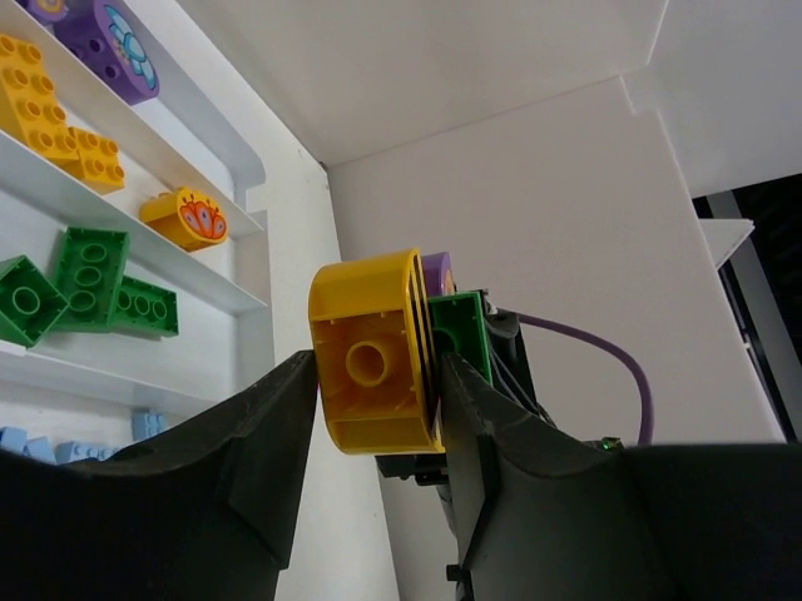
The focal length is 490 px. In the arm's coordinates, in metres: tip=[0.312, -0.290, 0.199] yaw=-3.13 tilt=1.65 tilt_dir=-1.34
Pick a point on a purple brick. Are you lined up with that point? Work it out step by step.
Purple brick: at (98, 34)
Where the gripper would land if it went straight down: (384, 360)
Gap right in the image ≈ -0.112 m
Gap up in the image ≈ 0.240 m
Image right, in the arm's axes = (cos(yaw), sin(yaw)) = (cos(-3.13), sin(-3.13)) = (-1.000, -0.012)
Image up, in the arm's axes = (-sin(yaw), cos(yaw)) = (0.012, -1.000)
Move = gap right · image right + gap up · image up = -0.112 · (-1.000, -0.012) + 0.240 · (0.012, -1.000) = (0.115, -0.239) m
Goal = tip + move = (0.312, -0.290) + (0.115, -0.239) = (0.427, -0.529) m
Length of the move = √(0.115² + (-0.239)²) = 0.265 m
Lined up (within 0.02 m)? 0.265 ≥ 0.02, so no
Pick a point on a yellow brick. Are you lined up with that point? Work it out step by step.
Yellow brick: at (31, 115)
Where the gripper would land if it went straight down: (384, 360)
Gap right in the image ≈ -0.089 m
Gap up in the image ≈ 0.150 m
Image right, in the arm's axes = (cos(yaw), sin(yaw)) = (cos(-3.13), sin(-3.13)) = (-1.000, -0.012)
Image up, in the arm's axes = (-sin(yaw), cos(yaw)) = (0.012, -1.000)
Move = gap right · image right + gap up · image up = -0.089 · (-1.000, -0.012) + 0.150 · (0.012, -1.000) = (0.091, -0.149) m
Goal = tip + move = (0.312, -0.290) + (0.091, -0.149) = (0.403, -0.439) m
Length of the move = √(0.091² + (-0.149)²) = 0.175 m
Lined up (within 0.02 m)? 0.175 ≥ 0.02, so no
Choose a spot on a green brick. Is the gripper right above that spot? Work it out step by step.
Green brick: at (145, 306)
Where the gripper would land if it went straight down: (384, 360)
Gap right in the image ≈ 0.030 m, ignoring height (the point only appears left of the landing spot because of the viewpoint)
Gap up in the image ≈ 0.143 m
Image right, in the arm's axes = (cos(yaw), sin(yaw)) = (cos(-3.13), sin(-3.13)) = (-1.000, -0.012)
Image up, in the arm's axes = (-sin(yaw), cos(yaw)) = (0.012, -1.000)
Move = gap right · image right + gap up · image up = 0.030 · (-1.000, -0.012) + 0.143 · (0.012, -1.000) = (-0.028, -0.143) m
Goal = tip + move = (0.312, -0.290) + (-0.028, -0.143) = (0.284, -0.433) m
Length of the move = √((-0.028)² + (-0.143)²) = 0.146 m
Lined up (within 0.02 m)? 0.146 ≥ 0.02, so no
